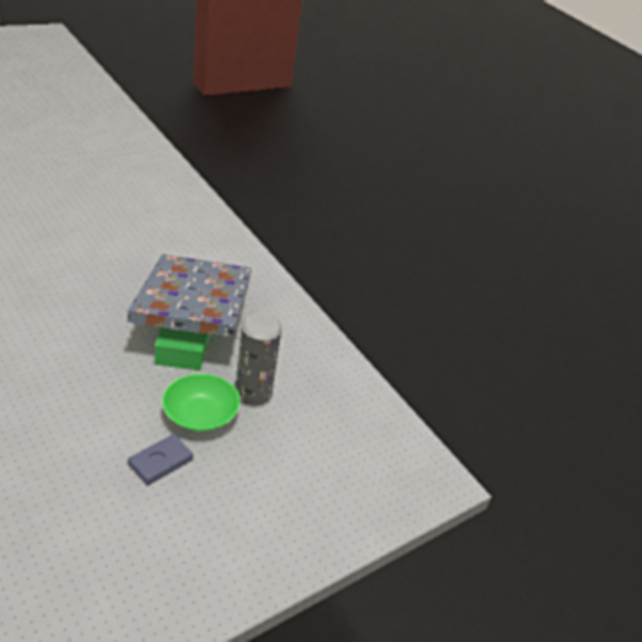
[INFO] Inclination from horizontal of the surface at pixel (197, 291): 16 degrees
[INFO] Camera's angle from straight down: 50 degrees
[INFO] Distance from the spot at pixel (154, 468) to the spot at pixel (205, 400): 0.14 m
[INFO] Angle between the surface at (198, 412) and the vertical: 90 degrees
